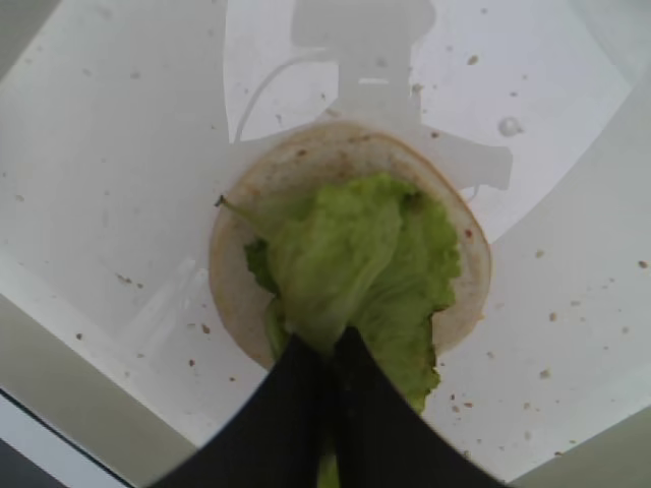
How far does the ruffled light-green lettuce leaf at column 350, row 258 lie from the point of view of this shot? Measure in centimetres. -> 11.4 cm
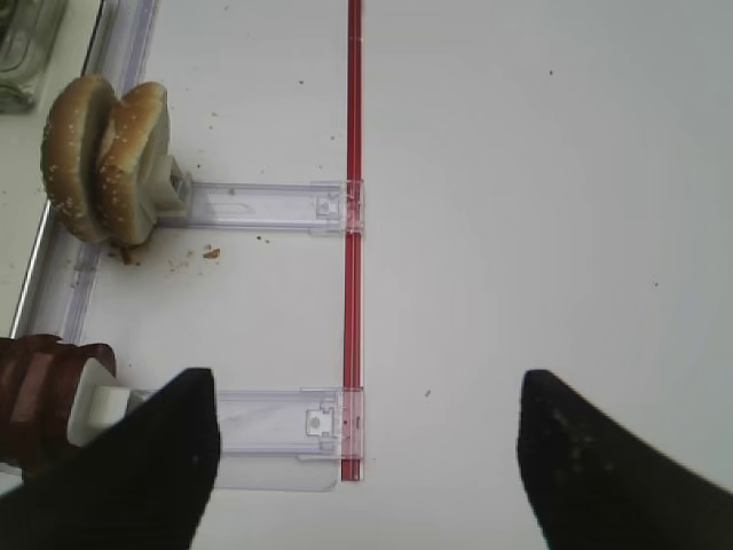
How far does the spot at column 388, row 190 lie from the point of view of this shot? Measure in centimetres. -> 38.4 cm
